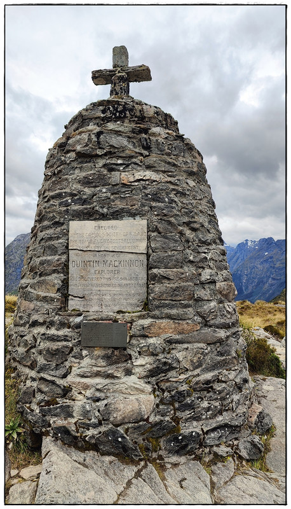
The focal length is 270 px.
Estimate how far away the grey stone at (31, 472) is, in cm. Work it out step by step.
Endpoints: (18, 475), (41, 471)
Actual size ≈ 27.8 cm
Apparent size = √((41 - 18)² + (475 - 471)²) = 23 px
Distance = focal length × actual size / apparent size = 270 × 27.8 / 23 = 326.3 cm
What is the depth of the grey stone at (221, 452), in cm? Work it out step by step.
Endpoints: (212, 451), (233, 452)
Actual size ≈ 27.5 cm
Apparent size = √((233 - 212)² + (452 - 451)²) = 21 px
Distance = focal length × actual size / apparent size = 270 × 27.5 / 21 = 353.6 cm
